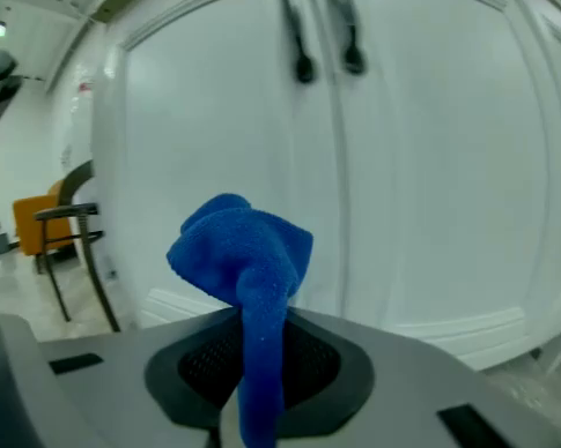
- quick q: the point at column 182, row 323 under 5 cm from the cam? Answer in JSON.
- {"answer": false}
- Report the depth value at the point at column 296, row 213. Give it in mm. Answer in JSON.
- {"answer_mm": 143}
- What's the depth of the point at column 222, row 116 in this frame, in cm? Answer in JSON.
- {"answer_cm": 13.4}
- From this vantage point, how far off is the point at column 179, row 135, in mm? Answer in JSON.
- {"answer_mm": 146}
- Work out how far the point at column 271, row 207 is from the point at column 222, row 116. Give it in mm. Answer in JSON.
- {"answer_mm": 92}
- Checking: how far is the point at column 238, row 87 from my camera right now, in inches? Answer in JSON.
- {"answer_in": 4.9}
